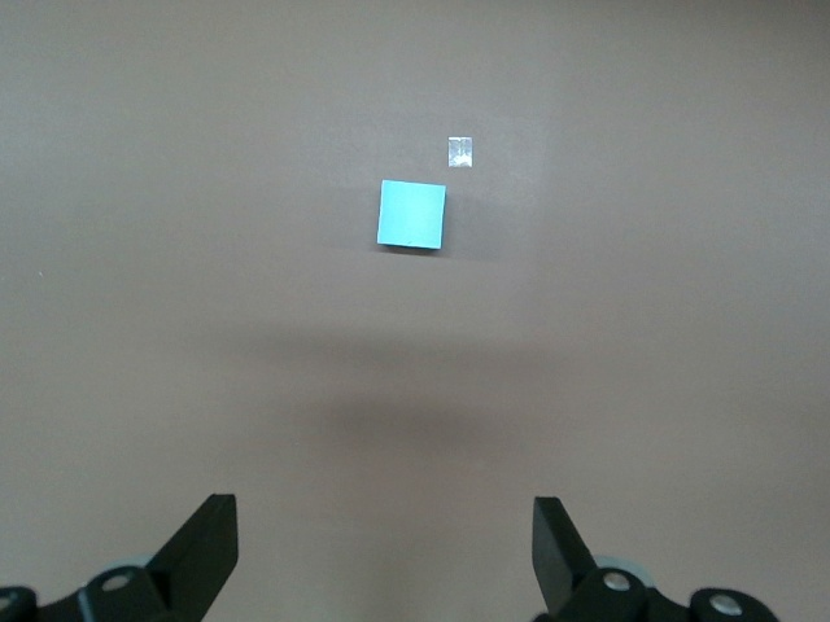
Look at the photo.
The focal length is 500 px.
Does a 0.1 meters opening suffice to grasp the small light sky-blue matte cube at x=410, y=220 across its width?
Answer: yes
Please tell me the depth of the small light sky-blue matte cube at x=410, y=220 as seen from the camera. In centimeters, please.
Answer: 49 centimeters, roughly.
